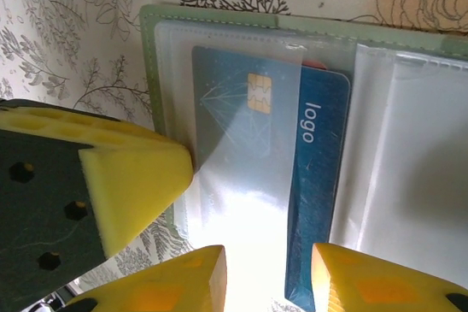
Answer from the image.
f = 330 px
Prompt: Relative to the hand, does the grey-green card holder at (331,28) fall on the left or right? Answer in a sentence.
Response: That's right.

Prompt: Relative to the hand, does the blue credit card at (318,167) fall on the left or right? Answer in a sentence.
Response: That's right.

Prompt: how far away is the blue credit card at (318,167) from the camera in this shot
Tell me briefly.
Response: Maybe 10.0 cm.

Prompt: Along the tool's pointing axis, how far past the tip is the grey-green card holder at (331,28)? Tell me briefly.
Response: Roughly 1.9 cm.

